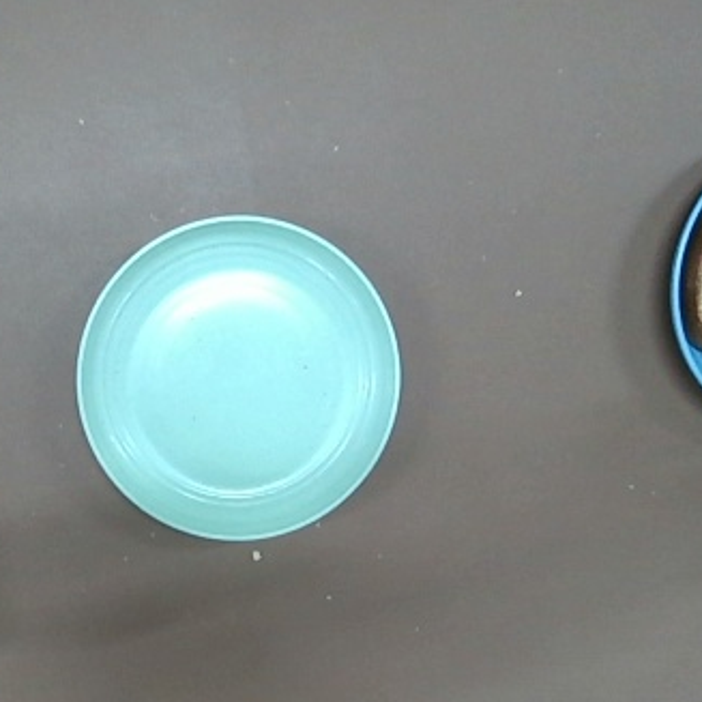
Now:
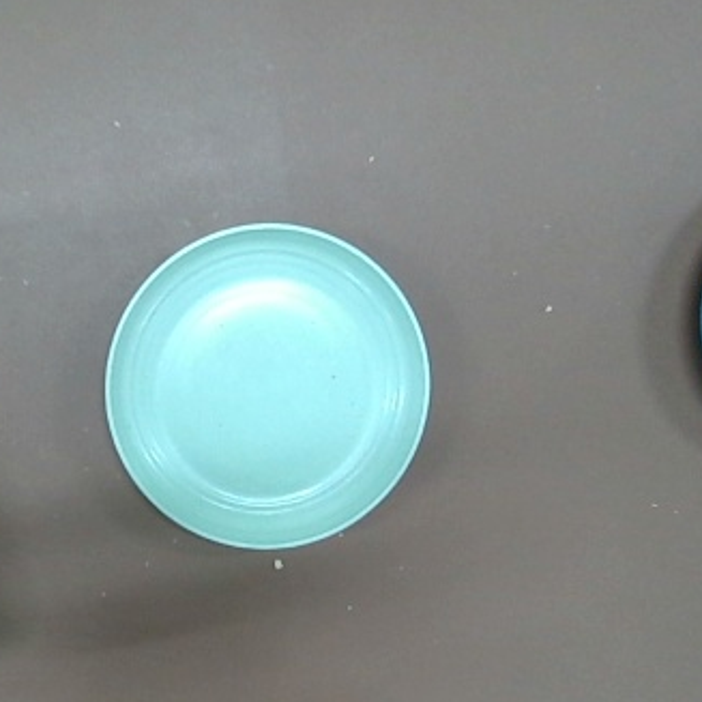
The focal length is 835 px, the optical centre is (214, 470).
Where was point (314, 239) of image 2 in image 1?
[280, 230]
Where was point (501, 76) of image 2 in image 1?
[462, 62]
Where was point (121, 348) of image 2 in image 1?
[91, 345]
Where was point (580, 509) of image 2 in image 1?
[557, 493]
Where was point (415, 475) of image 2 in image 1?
[390, 463]
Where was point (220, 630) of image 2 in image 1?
[200, 622]
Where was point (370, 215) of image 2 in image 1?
[336, 205]
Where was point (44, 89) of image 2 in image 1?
[7, 88]
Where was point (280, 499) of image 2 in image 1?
[255, 490]
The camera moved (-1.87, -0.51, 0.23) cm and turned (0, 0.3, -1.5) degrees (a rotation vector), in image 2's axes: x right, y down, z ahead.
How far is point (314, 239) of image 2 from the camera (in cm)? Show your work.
Match in image 1: (280, 230)
Lens distortion: small
Corrected for the turn = (280, 230) rotated by (0, -0.3, 1.5) degrees = (282, 232)
Shift in x = 282 - 314 = -32 px
Pixels from centre = 282 - 214 = 68 px
Depth = (focal length × move right - pixels from centre × move ahead) / shift = (835 × (-1.87) - 68 × 0.23) / (-32) = (-1561.45 - 15.64) / (-32) = -1577.09 / (-32) = 49.3 cm
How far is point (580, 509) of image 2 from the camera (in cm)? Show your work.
Match in image 1: (557, 493)
Lens distortion: small
Corrected for the turn = (557, 493) rotated by (0, -0.3, 1.5) degrees = (551, 502)
Shift in x = 551 - 580 = -29 px
Pixels from centre = 551 - 214 = 337 px
Depth = (focal length × move right - pixels from centre × move ahead) / shift = (835 × (-1.87) - 337 × 0.23) / (-29) = (-1561.45 - 77.51) / (-29) = -1638.96 / (-29) = 56.5 cm
